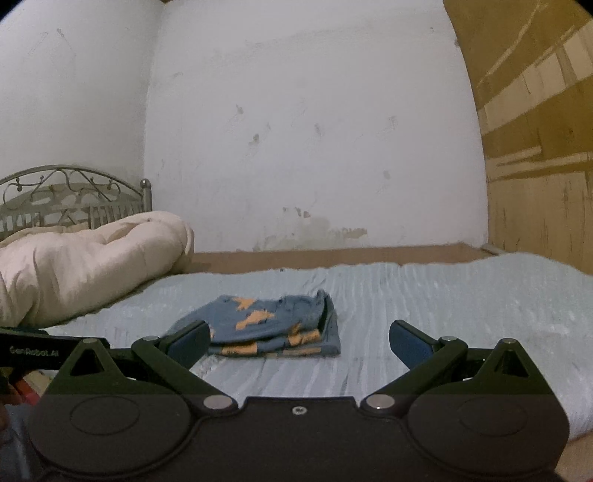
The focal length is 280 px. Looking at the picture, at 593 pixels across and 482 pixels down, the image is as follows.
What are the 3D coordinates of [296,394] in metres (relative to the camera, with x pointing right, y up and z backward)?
(-0.004, -0.124, -0.226)

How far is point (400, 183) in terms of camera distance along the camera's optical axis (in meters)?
1.40

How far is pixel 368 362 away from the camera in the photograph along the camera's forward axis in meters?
0.28

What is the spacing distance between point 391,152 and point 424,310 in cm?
120.6

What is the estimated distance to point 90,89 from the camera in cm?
116.1

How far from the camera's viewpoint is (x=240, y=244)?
1.71 meters

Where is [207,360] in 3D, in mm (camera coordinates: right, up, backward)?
(-107, -122, -294)

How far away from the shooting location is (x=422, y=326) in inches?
13.78

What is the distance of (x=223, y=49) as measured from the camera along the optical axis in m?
1.50

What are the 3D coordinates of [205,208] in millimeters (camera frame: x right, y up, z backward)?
(-621, 303, -1727)

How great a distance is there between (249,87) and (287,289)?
4.869 feet

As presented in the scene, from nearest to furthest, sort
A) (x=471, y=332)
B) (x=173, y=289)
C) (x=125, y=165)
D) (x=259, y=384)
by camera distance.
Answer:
(x=259, y=384) → (x=471, y=332) → (x=173, y=289) → (x=125, y=165)

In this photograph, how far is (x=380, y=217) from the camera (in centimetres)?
145.9

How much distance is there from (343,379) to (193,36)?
7.837 ft

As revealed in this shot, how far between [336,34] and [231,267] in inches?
60.25

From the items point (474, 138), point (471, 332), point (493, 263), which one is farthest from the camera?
point (474, 138)

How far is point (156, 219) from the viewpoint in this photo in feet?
3.25

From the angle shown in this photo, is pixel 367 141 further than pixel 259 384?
Yes

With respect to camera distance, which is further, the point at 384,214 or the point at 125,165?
the point at 125,165

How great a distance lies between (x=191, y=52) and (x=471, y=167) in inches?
81.96

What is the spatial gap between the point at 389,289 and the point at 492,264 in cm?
32.0

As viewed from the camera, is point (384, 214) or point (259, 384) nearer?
point (259, 384)

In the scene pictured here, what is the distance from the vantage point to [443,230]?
54.23 inches
